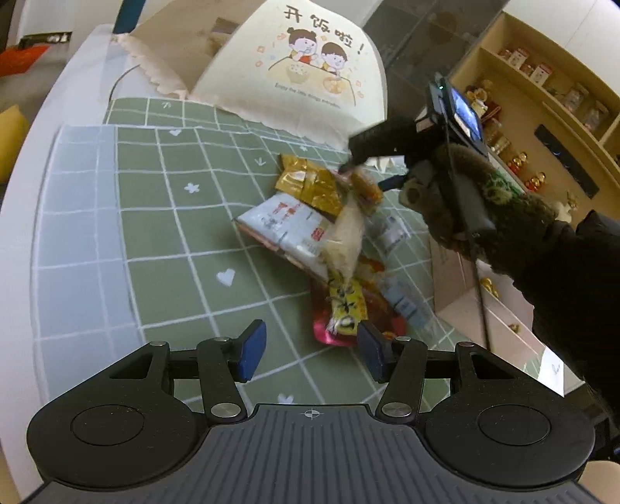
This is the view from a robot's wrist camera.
Prompt: If I'm looking through this camera, how far away is the pale pink cardboard box at pixel x=491, y=321?
Response: Approximately 29.4 centimeters.

Prompt: Which is farther out, the white printed packet at pixel x=287, y=224 or the gold foil packet at pixel x=310, y=187?
Response: The gold foil packet.

Prompt: Are the camera and the surface at x=340, y=35 separated by more than 20 centimeters? Write 1 for yes and 0 for no.
Response: 1

